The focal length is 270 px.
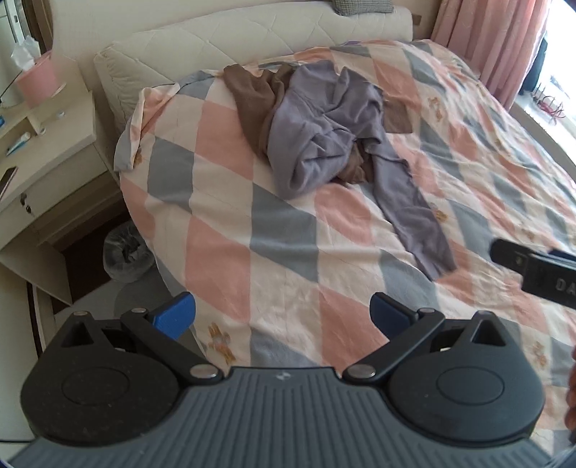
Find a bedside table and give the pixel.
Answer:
(47, 151)

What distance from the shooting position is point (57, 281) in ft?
2.682

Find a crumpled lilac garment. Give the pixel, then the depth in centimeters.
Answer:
[324,133], 48.0 centimeters

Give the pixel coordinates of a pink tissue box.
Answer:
[36, 83]

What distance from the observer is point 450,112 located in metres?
0.678

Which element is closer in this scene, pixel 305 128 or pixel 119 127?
pixel 305 128

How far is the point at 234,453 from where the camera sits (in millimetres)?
35

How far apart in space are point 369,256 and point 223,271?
26.0cm

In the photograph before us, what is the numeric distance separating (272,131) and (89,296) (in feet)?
3.326

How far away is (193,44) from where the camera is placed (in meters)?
0.613

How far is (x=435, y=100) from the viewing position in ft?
2.137

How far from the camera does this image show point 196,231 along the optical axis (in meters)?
0.470

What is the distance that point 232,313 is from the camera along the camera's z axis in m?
0.418

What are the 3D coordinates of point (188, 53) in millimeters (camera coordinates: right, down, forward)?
(-275, -509, 615)

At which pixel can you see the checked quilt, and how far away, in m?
(251, 223), 0.475 m

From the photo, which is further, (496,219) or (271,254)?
(496,219)

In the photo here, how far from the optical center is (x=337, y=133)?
50.7 centimetres

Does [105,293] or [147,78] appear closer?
[147,78]

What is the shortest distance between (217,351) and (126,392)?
407mm

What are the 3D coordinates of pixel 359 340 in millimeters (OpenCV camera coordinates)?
(119, 174, 385)

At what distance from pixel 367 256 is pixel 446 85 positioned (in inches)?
27.67

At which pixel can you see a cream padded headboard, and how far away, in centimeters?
(251, 39), 69.8 centimeters

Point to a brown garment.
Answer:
(251,104)
